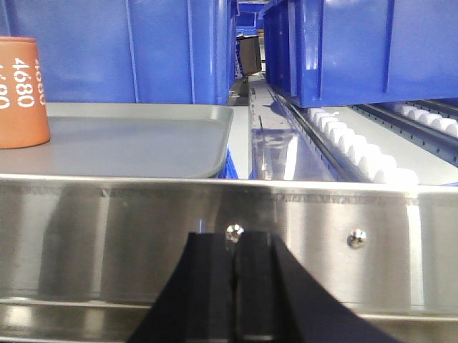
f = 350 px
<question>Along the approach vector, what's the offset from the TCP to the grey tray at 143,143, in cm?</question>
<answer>About 19.9 centimetres.</answer>
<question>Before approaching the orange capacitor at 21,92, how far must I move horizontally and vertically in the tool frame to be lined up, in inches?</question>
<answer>Left 6.1 inches, up 0.9 inches.</answer>
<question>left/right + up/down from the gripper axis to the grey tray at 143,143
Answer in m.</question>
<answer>Left 0.074 metres, down 0.029 metres.</answer>
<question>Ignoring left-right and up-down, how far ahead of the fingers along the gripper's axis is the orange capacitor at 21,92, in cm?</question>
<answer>About 16.9 centimetres.</answer>
